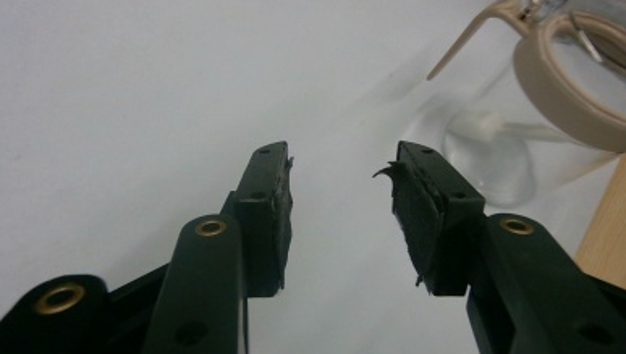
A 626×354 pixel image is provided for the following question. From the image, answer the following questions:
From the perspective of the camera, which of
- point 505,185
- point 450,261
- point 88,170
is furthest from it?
point 505,185

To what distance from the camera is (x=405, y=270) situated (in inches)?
7.84

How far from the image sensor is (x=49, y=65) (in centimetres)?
21.0

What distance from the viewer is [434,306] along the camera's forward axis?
193mm

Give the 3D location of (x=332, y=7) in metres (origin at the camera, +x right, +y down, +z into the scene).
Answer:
(0.016, -0.142, 0.291)

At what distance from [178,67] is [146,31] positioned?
37 mm

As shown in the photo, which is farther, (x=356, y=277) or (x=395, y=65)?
(x=395, y=65)

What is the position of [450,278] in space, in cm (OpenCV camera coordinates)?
(3.3, 2.4, 8.2)

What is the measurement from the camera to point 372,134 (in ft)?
0.78

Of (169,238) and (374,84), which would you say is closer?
(169,238)

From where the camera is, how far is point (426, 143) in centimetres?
24.6

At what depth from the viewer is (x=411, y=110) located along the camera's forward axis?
25.7 cm

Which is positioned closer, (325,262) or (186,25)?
(325,262)

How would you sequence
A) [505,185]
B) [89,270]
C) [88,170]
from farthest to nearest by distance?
[505,185] → [88,170] → [89,270]

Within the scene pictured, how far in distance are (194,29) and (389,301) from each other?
219 millimetres

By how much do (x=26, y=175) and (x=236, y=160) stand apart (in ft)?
0.34

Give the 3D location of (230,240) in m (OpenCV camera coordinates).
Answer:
(-0.017, 0.013, 0.071)

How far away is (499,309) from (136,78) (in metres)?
0.23

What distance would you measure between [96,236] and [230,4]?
0.629 ft

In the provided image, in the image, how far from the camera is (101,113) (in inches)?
7.99

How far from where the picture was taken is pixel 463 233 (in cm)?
7.9

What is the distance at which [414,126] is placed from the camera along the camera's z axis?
0.25 meters

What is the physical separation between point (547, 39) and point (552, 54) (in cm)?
1.0
